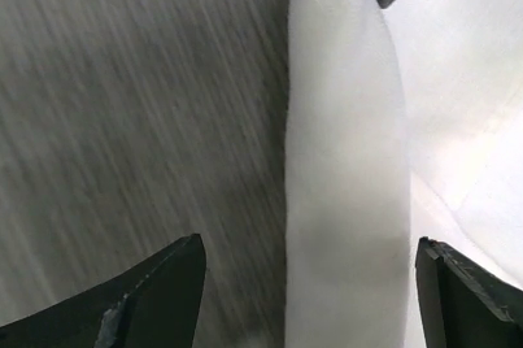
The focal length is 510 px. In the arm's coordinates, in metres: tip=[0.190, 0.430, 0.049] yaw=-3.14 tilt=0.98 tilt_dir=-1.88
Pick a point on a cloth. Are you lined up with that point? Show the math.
Cloth: pixel (498, 116)
Where the gripper would land if lowered straight down: (285, 250)
Error right in the picture: about 0.097 m
Error up in the picture: about 0.054 m
Picture right, in the arm's axes = (cos(yaw), sin(yaw)) = (cos(-3.14), sin(-3.14)) = (-1.000, -0.002)
Picture up, in the arm's axes = (-sin(yaw), cos(yaw)) = (0.002, -1.000)
Move = error right * picture right + error up * picture up = 0.097 * (-1.000, -0.002) + 0.054 * (0.002, -1.000) = (-0.097, -0.054) m
New position = tip + move = (0.190, 0.430) + (-0.097, -0.054) = (0.093, 0.376) m
Length of the move = sqrt((-0.097)^2 + (-0.054)^2) = 0.111 m
Lined up (within 0.02 m)? 0.111 >= 0.02, so no
